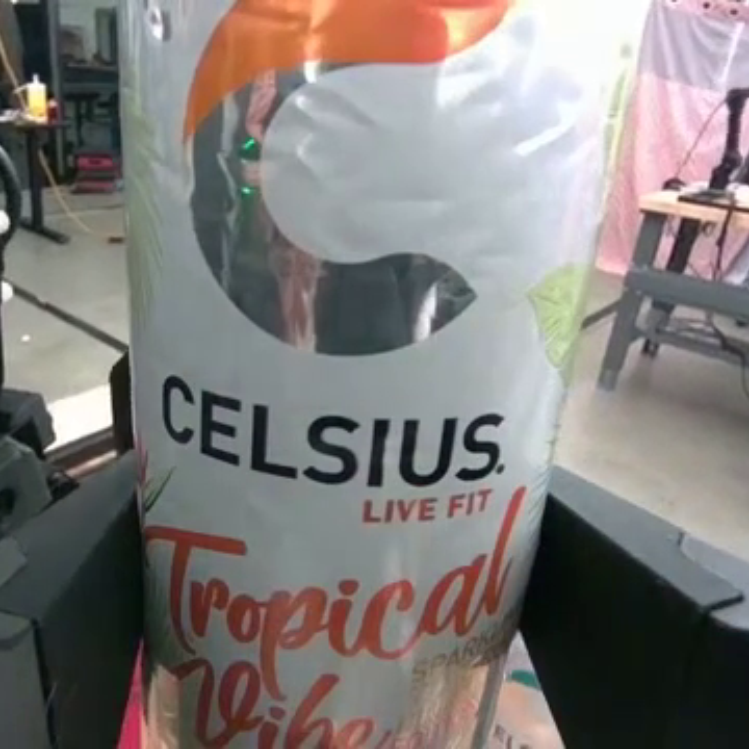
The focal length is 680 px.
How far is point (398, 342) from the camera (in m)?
0.063
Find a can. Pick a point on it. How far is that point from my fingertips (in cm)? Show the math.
Where the fingertips would meet: pixel (341, 484), depth ≈ 10.9 cm
Can: pixel (365, 215), depth ≈ 6.0 cm
Forward = object depth − fingertip depth = 6.0 − 10.9 = -4.9 cm
Right of the fingertips ≈ -0.3 cm
Down from the fingertips ≈ -3.2 cm
Straight-line distance = √(forward² + right² + down²) = √((-4.9)² + (-0.3)² + (-3.2)²) = 5.9 cm
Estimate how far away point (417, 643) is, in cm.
7.5
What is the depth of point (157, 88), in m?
0.063
